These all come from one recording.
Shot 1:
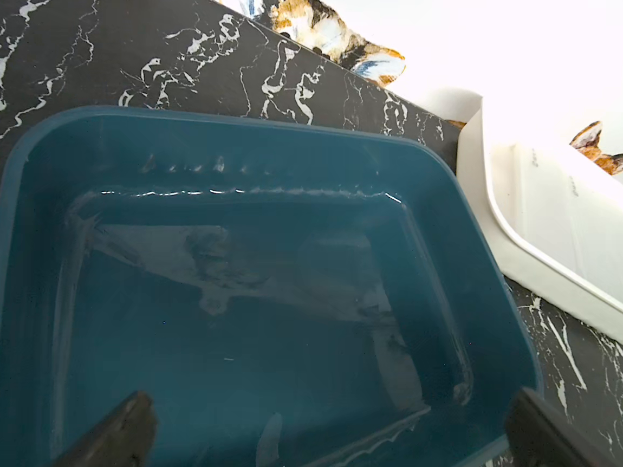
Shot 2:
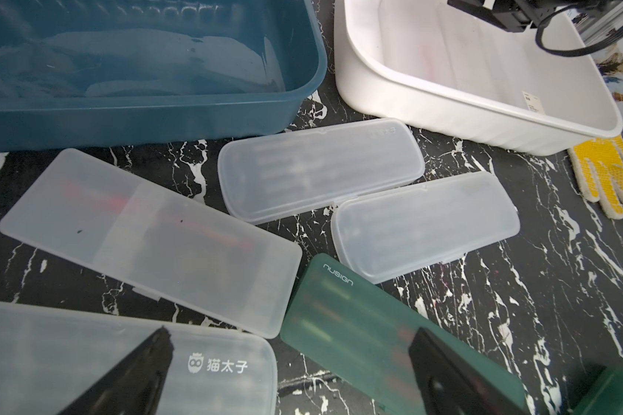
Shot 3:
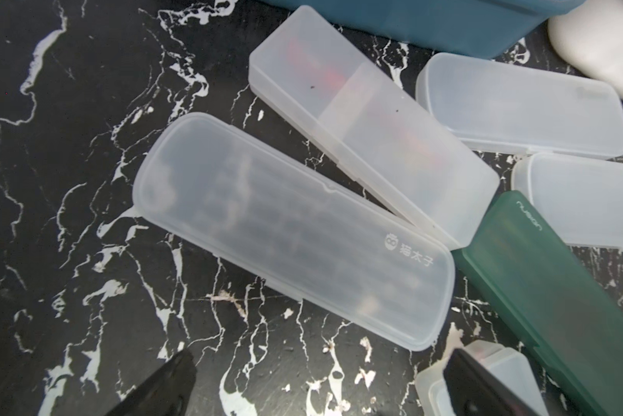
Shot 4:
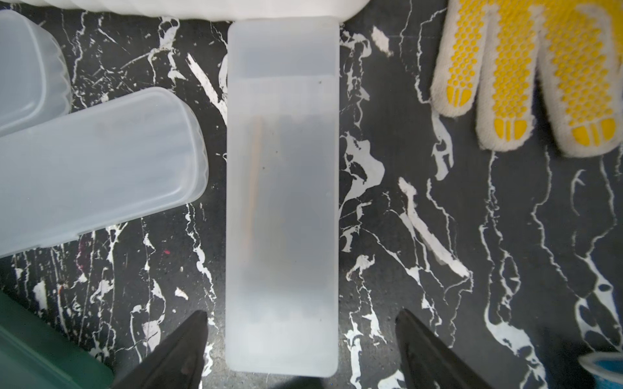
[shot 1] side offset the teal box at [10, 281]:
left 6 in
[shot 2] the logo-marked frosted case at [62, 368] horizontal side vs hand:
left
